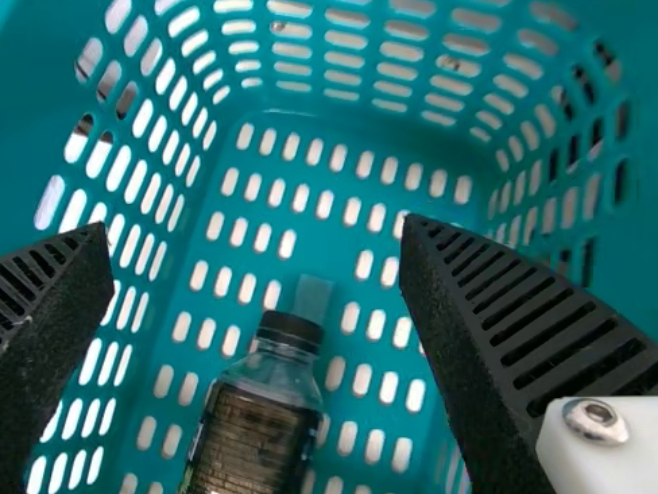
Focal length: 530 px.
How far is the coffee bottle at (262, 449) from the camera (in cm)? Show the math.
Real span: about 6.4 cm
Opposite edges: (197, 431), (308, 463)
Apparent span = sqrt((308 - 197)^2 + (463 - 431)^2) = 116 px
Distance = focal length * real span / apparent span = 530 * 6.4 / 116 = 29.2 cm
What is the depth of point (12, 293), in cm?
10.1
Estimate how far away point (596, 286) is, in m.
0.214
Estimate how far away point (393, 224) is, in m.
0.375
